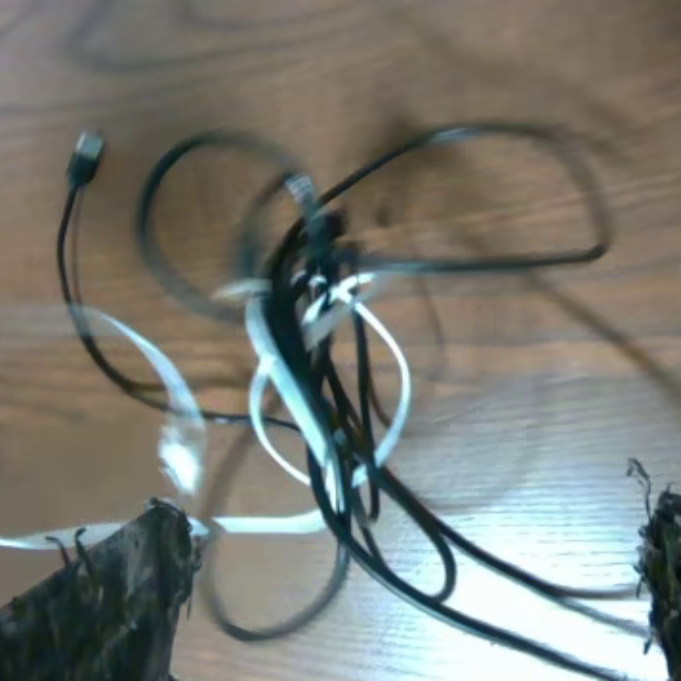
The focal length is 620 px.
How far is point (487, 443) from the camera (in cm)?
31.1
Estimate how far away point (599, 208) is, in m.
0.286
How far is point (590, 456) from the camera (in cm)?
29.2
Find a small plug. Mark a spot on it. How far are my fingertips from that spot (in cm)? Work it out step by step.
Where the fingertips would meet: pixel (397, 567), depth ≈ 9.5 cm
Small plug: pixel (88, 151), depth ≈ 39.8 cm
Ahead = object depth - fingertip depth = 39.8 - 9.5 = 30.3 cm
Right of the fingertips ≈ -20.0 cm
Down from the fingertips ≈ -15.7 cm
Distance = √(ahead² + right² + down²) = √(30.3² + (-20.0)² + (-15.7)²) = 39.6 cm
